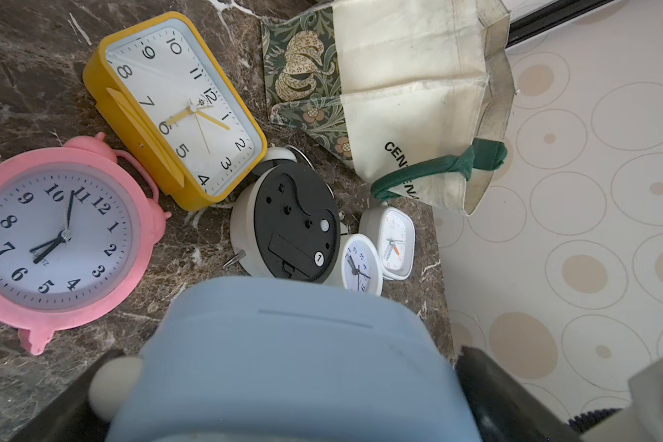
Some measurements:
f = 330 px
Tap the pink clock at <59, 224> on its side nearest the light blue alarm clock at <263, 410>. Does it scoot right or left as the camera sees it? left
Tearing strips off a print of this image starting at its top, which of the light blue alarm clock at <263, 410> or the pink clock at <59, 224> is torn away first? the pink clock
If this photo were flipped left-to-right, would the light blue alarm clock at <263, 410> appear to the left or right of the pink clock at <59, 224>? left
